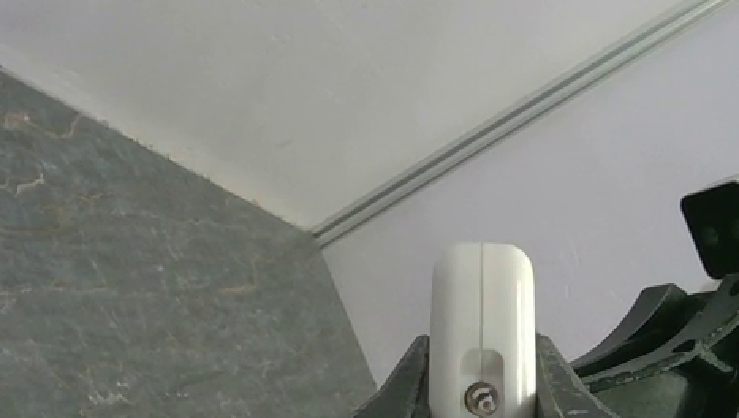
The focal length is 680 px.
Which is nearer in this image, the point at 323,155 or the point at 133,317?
the point at 133,317

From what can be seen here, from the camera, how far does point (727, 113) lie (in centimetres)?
87.7

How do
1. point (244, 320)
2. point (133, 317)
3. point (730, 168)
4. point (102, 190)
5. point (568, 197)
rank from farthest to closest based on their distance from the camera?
point (568, 197) > point (730, 168) > point (244, 320) > point (102, 190) > point (133, 317)

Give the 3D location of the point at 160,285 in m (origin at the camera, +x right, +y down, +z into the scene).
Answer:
(-0.184, 0.071, 0.652)

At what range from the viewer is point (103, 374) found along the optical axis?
0.53 m

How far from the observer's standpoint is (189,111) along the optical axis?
2.618 feet

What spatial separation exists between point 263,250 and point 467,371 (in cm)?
78.4

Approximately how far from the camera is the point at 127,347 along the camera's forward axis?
1.857 feet

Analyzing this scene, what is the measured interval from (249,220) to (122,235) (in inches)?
9.73

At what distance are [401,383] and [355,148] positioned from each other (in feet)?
2.79

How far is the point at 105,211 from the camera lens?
2.122ft

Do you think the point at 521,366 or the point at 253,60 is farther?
the point at 253,60

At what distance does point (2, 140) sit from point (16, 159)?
0.056 feet

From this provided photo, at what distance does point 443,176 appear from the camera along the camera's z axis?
1042 millimetres

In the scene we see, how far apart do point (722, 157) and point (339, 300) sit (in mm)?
569

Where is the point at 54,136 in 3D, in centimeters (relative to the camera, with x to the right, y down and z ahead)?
(-26.5, -6.0, 64.7)

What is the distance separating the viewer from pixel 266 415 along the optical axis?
2.195ft

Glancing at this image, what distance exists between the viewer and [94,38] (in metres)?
0.68

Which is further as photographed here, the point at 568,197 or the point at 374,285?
the point at 374,285

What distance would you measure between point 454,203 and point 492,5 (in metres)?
0.31

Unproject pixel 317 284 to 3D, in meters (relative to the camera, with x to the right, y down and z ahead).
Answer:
(-0.068, 0.105, 0.960)

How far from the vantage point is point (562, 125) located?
0.98 m

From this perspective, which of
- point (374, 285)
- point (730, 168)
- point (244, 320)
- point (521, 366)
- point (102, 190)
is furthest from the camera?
point (374, 285)
